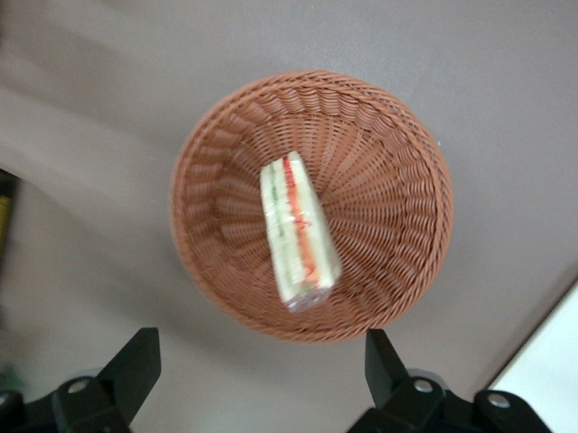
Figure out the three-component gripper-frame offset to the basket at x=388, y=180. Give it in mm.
120 to the right; 59 up; 231 forward

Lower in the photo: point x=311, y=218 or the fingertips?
the fingertips

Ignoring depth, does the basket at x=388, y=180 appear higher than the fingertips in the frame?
yes

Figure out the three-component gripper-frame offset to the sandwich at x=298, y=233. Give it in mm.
20 to the right; 14 up; 164 forward

